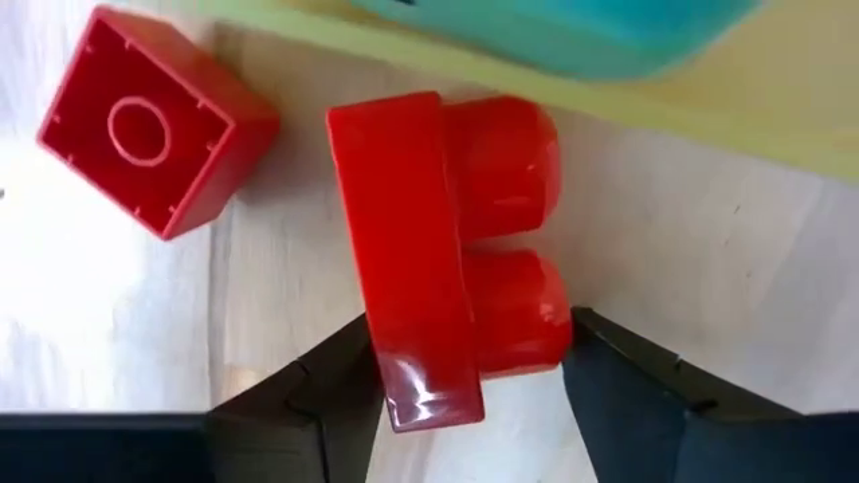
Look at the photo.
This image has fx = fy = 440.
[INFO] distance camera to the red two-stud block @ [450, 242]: 8 centimeters
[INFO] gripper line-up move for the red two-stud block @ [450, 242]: 1 centimeter to the left / 3 centimeters up
